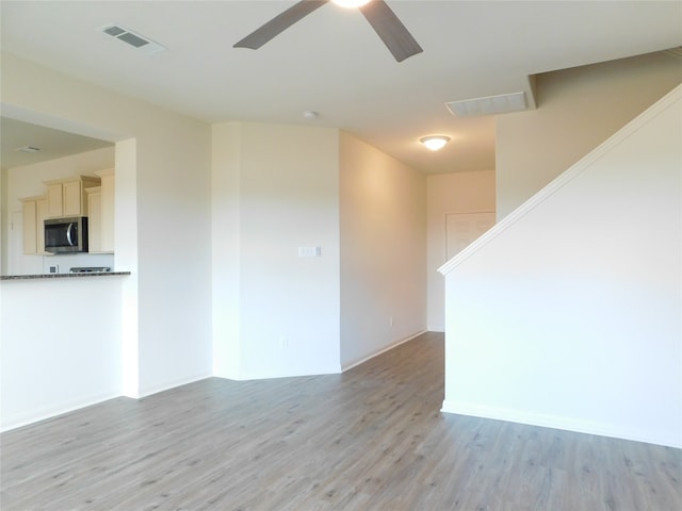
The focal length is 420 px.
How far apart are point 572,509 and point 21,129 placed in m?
5.86

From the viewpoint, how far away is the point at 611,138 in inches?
116

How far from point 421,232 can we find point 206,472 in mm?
5528

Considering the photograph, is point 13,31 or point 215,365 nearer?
point 13,31

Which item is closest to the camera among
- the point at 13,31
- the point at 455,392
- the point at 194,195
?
the point at 13,31

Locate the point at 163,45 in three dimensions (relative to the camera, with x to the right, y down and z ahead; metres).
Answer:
(-1.19, -1.41, 2.84)

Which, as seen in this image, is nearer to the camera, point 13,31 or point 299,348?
point 13,31

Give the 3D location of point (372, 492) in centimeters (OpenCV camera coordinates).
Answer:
(17, 128, 229)

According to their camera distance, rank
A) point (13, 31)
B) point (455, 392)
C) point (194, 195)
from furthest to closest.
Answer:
point (194, 195), point (455, 392), point (13, 31)

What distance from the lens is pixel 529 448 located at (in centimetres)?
279

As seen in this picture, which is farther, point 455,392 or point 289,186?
point 289,186

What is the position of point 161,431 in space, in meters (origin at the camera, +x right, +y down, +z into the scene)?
(-1.31, 1.29, 3.09)

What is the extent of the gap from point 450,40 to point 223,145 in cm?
266

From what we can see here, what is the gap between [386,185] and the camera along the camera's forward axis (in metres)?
5.93

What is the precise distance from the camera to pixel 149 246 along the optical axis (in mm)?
3961

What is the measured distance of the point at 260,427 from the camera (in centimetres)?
317

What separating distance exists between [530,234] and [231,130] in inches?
124

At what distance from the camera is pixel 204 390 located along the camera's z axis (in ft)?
13.3

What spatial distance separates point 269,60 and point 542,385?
3.17 metres

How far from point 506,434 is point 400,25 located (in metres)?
2.74

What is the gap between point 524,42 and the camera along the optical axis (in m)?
2.87

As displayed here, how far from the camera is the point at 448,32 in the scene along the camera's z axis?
2.72 m

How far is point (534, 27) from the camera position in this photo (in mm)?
2682
